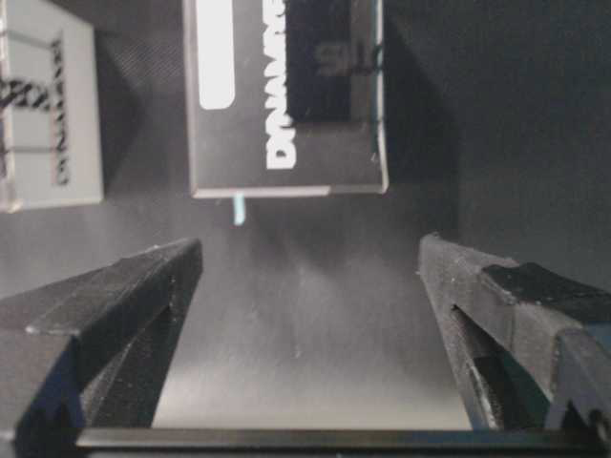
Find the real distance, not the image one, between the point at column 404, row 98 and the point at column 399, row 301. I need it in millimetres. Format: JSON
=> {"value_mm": 65}
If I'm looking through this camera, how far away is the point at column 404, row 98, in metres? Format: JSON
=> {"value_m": 0.195}
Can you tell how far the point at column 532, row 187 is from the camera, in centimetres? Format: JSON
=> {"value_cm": 19.3}
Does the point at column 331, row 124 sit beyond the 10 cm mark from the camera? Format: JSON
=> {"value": true}
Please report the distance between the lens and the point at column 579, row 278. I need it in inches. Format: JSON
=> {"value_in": 7.7}
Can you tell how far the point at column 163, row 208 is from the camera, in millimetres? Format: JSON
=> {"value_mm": 206}
